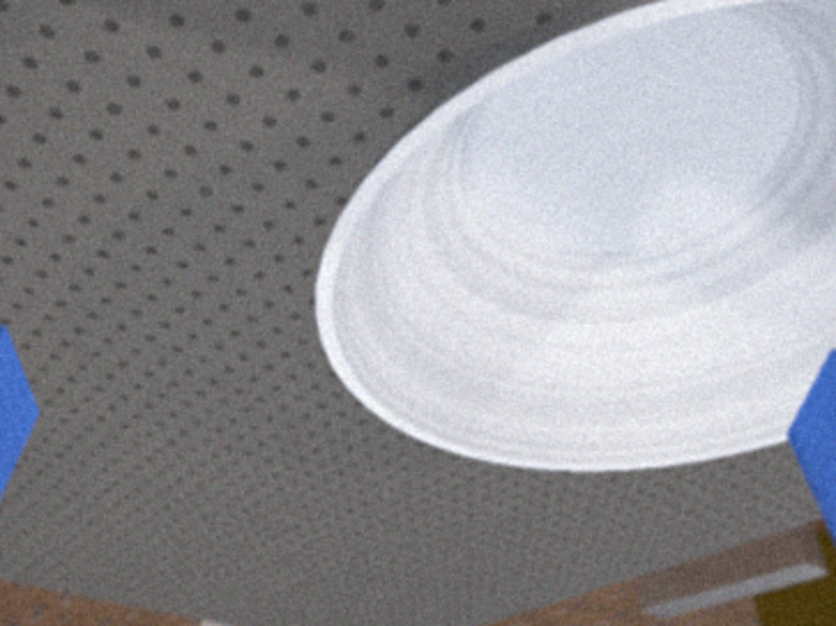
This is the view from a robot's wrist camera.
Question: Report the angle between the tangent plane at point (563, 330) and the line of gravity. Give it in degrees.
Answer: 36

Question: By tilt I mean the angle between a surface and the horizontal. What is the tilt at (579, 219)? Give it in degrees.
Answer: 0

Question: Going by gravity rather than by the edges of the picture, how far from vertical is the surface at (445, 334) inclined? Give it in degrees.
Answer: 34

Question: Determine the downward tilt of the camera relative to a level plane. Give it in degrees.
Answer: 37

